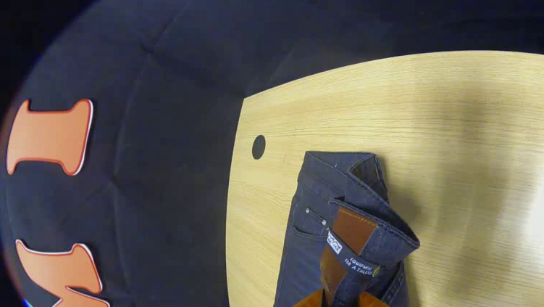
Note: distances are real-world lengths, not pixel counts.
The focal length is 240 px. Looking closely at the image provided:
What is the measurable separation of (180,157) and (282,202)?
27.2 cm

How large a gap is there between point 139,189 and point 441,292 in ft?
1.875

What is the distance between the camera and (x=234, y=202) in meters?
0.562

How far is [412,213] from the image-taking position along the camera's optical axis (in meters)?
0.210

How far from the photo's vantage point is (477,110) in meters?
0.170

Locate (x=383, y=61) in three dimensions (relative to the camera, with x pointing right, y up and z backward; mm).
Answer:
(149, 162, -290)

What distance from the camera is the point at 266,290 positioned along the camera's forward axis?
0.414 meters

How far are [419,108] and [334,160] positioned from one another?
0.144 metres

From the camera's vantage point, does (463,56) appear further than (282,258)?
No

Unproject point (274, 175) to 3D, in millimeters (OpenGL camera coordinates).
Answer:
(4, -47, -443)

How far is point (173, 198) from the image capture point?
1.651 feet

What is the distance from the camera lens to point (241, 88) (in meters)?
0.588

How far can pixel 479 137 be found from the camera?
0.164 metres

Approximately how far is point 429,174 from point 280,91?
0.369m

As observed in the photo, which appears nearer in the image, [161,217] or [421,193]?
[421,193]

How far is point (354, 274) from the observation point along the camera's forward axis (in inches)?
4.04

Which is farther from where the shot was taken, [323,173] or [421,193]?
[323,173]

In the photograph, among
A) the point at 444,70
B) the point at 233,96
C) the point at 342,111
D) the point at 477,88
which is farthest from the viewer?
the point at 233,96

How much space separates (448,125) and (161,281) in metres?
0.689

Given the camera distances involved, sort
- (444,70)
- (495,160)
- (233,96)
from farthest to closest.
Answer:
(233,96), (444,70), (495,160)

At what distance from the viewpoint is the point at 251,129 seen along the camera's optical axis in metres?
0.552

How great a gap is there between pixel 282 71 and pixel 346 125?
1.213 ft

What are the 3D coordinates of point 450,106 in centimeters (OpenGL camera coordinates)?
(18.9, 7.1, -19.8)
